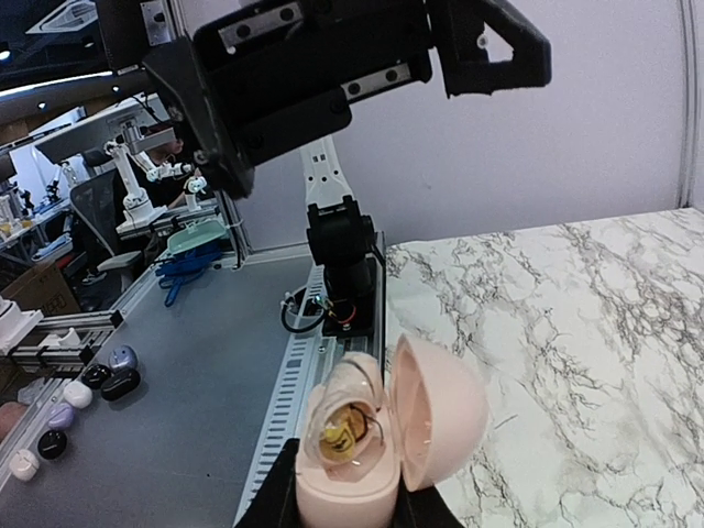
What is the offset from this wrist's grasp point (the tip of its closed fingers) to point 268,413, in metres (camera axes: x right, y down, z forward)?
(-0.084, 0.118, 0.305)

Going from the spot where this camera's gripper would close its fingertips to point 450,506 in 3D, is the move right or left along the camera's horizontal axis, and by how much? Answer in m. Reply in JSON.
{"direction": "right", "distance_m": 0.088}

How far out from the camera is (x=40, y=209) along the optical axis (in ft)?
8.980

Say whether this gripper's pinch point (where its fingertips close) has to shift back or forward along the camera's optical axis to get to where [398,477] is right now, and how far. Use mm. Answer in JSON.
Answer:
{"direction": "back", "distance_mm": 31}

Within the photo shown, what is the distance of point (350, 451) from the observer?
68 millimetres

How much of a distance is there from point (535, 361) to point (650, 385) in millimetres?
139

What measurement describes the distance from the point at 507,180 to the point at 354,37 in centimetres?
62.1

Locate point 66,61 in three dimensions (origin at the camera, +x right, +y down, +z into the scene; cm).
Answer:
(-321.8, -233.8, 317.2)

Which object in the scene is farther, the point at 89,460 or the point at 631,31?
the point at 631,31

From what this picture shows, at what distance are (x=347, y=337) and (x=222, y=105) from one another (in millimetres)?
385

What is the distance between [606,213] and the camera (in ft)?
2.240

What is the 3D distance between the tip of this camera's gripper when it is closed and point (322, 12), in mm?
156

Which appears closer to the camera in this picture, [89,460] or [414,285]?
[89,460]

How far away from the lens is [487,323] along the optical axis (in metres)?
0.453

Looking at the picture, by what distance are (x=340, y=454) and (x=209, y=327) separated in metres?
0.559

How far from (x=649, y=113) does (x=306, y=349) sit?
2.664 ft

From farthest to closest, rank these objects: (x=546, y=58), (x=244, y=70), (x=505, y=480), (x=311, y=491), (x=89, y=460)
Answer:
(x=89, y=460)
(x=505, y=480)
(x=244, y=70)
(x=546, y=58)
(x=311, y=491)

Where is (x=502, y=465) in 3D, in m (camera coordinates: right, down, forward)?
(0.140, 0.179, 0.280)

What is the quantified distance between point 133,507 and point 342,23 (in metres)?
0.447

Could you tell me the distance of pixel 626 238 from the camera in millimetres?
544

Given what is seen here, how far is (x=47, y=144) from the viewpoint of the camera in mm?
646

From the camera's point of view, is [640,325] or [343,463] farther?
[640,325]

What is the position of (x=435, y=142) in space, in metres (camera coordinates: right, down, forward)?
(0.171, -0.220, 0.663)

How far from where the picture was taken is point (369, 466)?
6.6 centimetres

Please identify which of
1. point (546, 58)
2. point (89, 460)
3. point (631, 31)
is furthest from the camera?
point (631, 31)

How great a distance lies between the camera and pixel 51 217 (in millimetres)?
2599

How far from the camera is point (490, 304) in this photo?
48.7 centimetres
